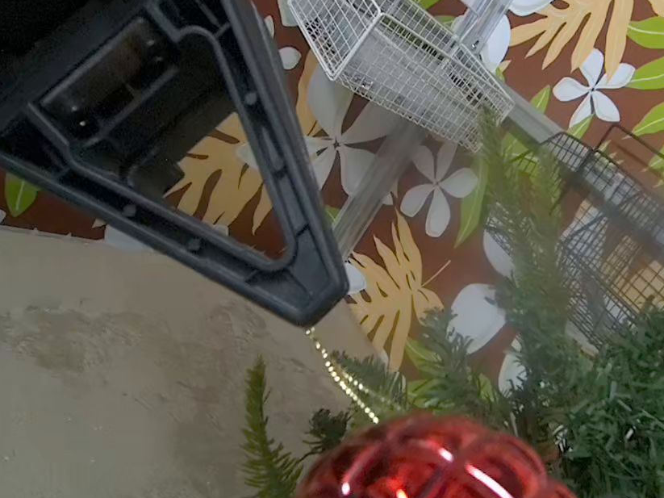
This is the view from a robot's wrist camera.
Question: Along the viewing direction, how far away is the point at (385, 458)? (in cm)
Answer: 7.5 centimeters.

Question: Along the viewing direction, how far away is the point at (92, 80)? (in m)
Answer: 0.129 meters.

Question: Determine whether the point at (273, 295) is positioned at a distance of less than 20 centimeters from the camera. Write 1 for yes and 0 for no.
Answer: 1

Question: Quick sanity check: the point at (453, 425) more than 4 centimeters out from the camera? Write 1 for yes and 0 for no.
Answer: 1

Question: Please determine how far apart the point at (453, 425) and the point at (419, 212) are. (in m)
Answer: 0.763 meters.

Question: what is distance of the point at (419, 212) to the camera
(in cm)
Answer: 82.7 centimeters.

